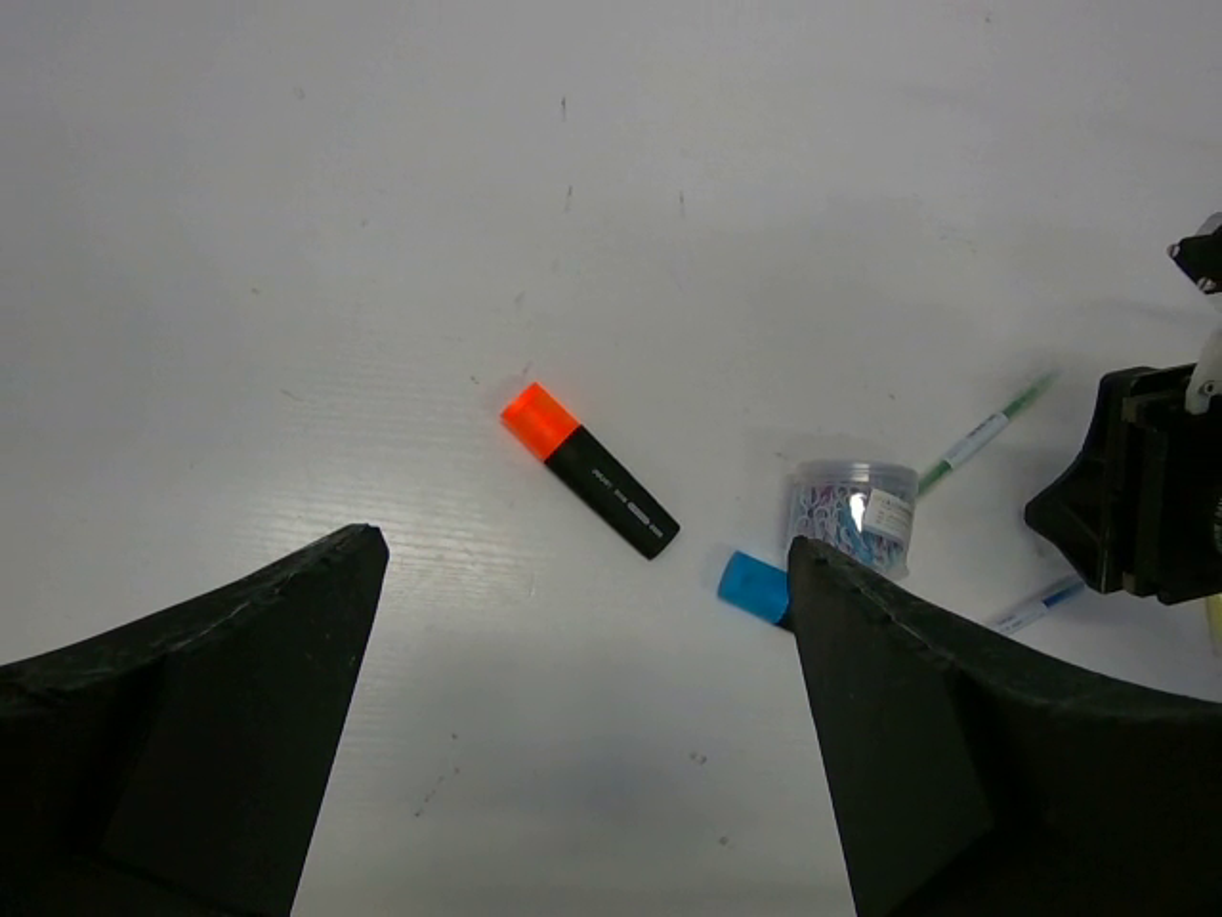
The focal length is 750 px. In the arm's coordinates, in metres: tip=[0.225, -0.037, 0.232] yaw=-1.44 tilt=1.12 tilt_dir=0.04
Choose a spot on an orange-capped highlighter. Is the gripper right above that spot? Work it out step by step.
Orange-capped highlighter: pixel (548, 430)
Where the gripper would land: (516, 604)
Error right in the image ≈ 0.012 m
Error up in the image ≈ 0.082 m
Image right, in the arm's axes = (cos(yaw), sin(yaw)) = (cos(-1.44), sin(-1.44)) = (0.130, -0.991)
Image up, in the arm's axes = (-sin(yaw), cos(yaw)) = (0.991, 0.130)
Move = error right · image right + error up · image up = 0.012 · (0.130, -0.991) + 0.082 · (0.991, 0.130) = (0.083, -0.001) m
Target = tip + move = (0.225, -0.037) + (0.083, -0.001) = (0.308, -0.038) m
Length of the move = √(0.083² + (-0.001)²) = 0.083 m
Lined up (within 0.02 m)? 0.083 ≥ 0.02, so no
